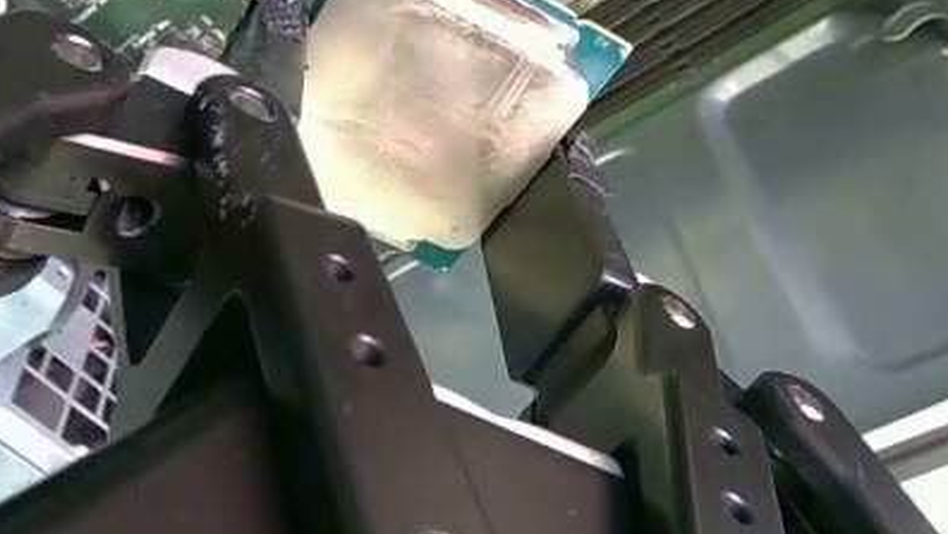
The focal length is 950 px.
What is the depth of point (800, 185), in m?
0.27
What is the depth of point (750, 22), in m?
0.30
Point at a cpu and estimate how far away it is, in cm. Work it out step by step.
Position in the image: (453, 108)
Edges: (308, 29), (543, 162)
Size in the image = sqrt((543 - 308)^2 + (162 - 29)^2) = 270 px
Physical size ≈ 4.2 cm
Depth = focal length * physical size / size in the image = 950 * 4.2 / 270 = 14.8 cm
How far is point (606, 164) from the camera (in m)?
0.32
